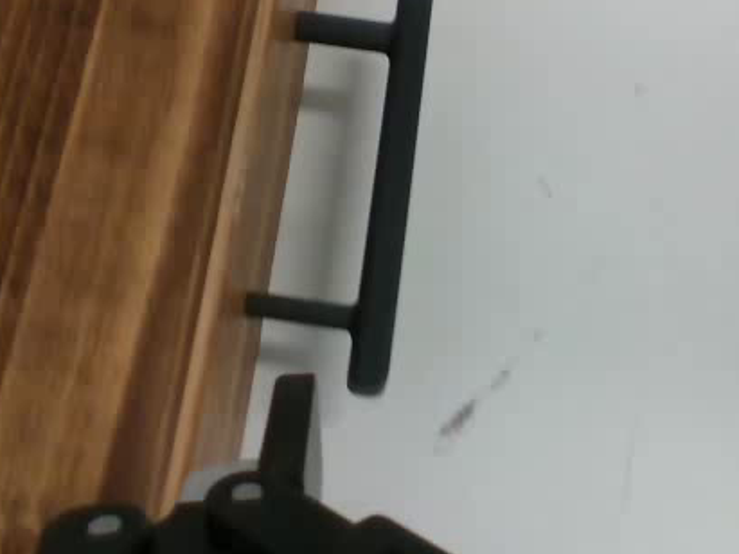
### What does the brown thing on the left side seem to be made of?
It seems to be made of wood with a visible grain.

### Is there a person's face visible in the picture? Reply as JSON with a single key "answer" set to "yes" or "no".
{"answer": "no"}

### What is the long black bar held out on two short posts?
It looks like a bar-style pull handle.

### Judging by depth only, is the spot at (711,92) nearer to the viewer than the handle seen at (383,189)?
no

